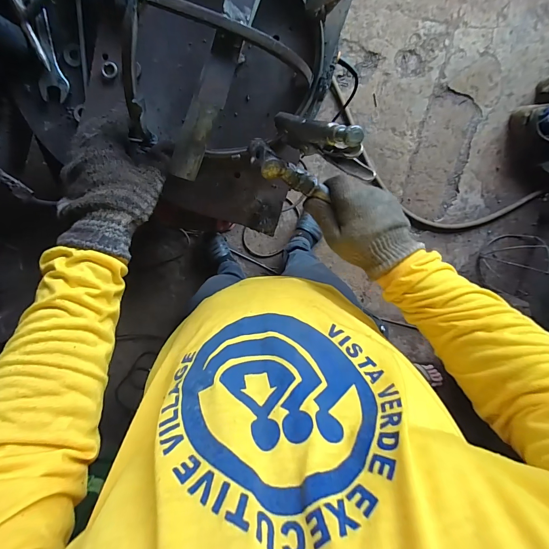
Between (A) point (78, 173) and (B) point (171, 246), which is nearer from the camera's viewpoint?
(A) point (78, 173)

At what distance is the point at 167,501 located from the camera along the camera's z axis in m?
0.18

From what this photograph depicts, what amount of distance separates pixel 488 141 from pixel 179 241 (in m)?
1.21

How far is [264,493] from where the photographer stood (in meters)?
0.19

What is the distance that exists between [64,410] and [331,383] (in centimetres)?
21.6

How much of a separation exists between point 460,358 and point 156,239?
1.08 metres

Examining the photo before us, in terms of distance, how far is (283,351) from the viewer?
267 millimetres

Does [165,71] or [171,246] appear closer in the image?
[165,71]

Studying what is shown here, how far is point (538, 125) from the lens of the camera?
3.574 feet

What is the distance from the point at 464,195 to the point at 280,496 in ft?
4.41

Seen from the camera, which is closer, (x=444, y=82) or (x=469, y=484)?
(x=469, y=484)

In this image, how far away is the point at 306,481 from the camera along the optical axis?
19.2 cm

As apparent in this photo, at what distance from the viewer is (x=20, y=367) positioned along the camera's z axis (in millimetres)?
257

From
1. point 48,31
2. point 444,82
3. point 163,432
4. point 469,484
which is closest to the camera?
point 469,484

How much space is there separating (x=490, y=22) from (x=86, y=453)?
155.8 centimetres

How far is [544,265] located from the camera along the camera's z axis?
1283 millimetres

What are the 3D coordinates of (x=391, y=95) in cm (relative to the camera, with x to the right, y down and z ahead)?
(41.3, -65.0, 112.7)

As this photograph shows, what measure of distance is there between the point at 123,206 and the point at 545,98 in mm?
1454

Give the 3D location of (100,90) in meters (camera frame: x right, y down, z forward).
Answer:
(-0.220, -0.233, 0.364)

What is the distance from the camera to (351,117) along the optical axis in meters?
1.14

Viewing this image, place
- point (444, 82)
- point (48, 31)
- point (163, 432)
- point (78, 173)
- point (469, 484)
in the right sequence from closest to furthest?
point (469, 484)
point (163, 432)
point (78, 173)
point (48, 31)
point (444, 82)

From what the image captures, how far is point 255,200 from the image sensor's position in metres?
0.40

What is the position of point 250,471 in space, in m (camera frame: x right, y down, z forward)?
(-0.015, 0.106, 0.193)
